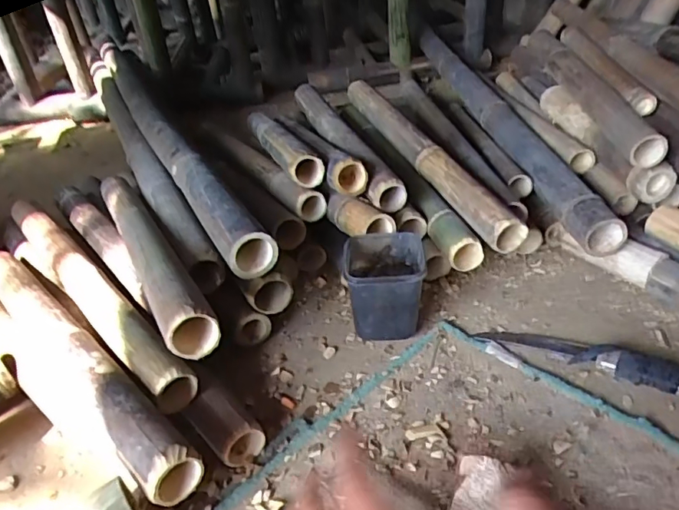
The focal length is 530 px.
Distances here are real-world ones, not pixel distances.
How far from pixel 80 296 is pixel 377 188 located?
1.583 feet

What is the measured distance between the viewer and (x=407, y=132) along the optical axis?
1006 millimetres

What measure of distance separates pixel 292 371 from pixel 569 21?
0.987m

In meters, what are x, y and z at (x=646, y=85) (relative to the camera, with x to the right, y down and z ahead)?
(0.515, -0.284, 0.883)

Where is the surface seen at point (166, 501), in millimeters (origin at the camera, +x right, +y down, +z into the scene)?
(-166, 236, 508)

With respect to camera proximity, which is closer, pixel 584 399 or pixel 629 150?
pixel 584 399

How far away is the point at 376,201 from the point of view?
0.830 meters

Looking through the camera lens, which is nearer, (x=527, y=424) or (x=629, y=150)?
(x=527, y=424)

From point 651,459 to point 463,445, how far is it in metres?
0.203

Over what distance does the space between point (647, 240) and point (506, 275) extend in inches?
8.43

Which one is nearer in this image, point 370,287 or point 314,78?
point 370,287

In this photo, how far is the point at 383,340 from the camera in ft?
2.501

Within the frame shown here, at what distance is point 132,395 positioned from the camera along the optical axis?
587 millimetres

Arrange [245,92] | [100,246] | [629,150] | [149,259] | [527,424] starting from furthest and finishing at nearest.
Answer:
[245,92], [100,246], [629,150], [149,259], [527,424]

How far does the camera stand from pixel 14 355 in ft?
2.453

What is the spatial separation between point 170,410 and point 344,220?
0.376m

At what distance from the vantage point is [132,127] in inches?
47.74

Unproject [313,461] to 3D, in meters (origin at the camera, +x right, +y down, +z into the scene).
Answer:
(-0.030, 0.237, 0.611)

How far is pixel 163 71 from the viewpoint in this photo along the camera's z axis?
162.8 cm

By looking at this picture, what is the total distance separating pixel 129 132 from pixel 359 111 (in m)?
0.532

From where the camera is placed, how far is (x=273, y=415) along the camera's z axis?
0.679 meters

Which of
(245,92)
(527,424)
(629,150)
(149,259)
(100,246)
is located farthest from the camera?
(245,92)

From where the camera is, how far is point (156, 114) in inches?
43.46
